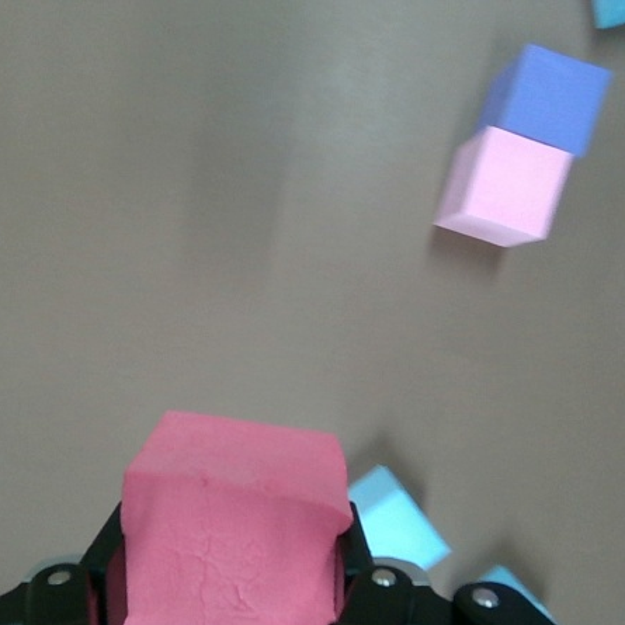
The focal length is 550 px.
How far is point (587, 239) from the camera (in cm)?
43.5
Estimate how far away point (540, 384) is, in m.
0.443
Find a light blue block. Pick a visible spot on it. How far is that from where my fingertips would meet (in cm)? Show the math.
Where the fingertips would meet: pixel (235, 548), depth: about 16.4 cm
Light blue block: pixel (398, 530), depth: about 38.9 cm
Ahead = object depth - fingertip depth = 38.9 - 16.4 = 22.5 cm
Right of the fingertips: about 10.2 cm
Down from the fingertips: about 7.2 cm
Distance = sqrt(ahead^2 + right^2 + down^2) = sqrt(22.5^2 + 10.2^2 + 7.2^2) = 25.7 cm
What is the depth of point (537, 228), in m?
0.374
